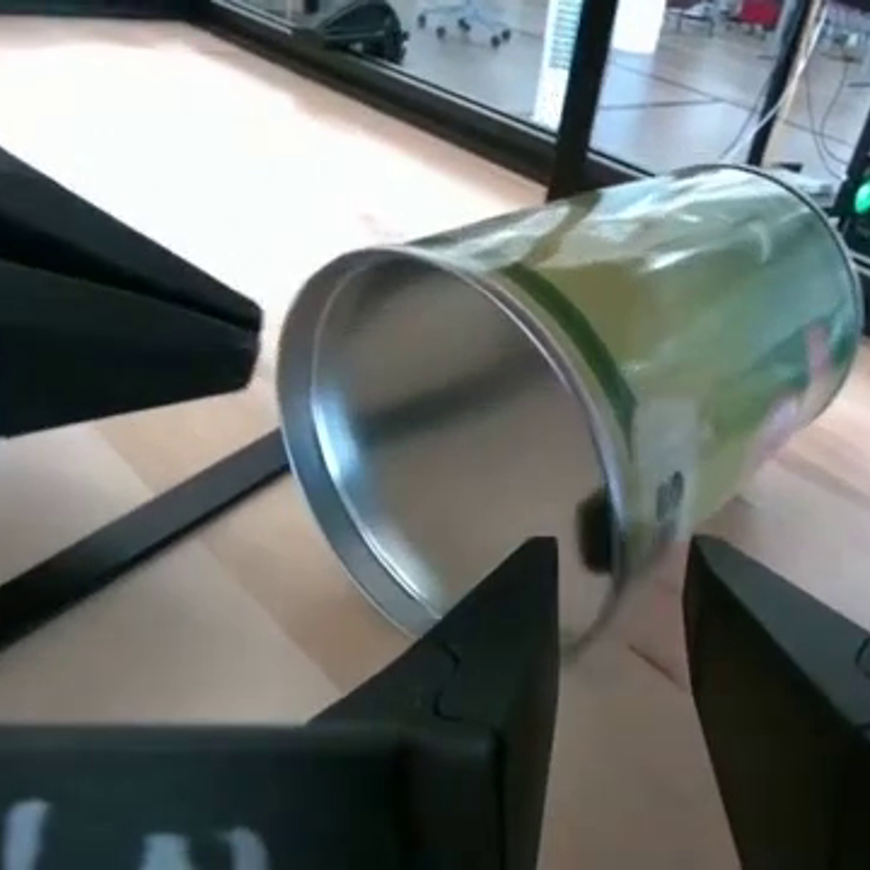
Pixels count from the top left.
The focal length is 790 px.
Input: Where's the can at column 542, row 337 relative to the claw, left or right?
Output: left
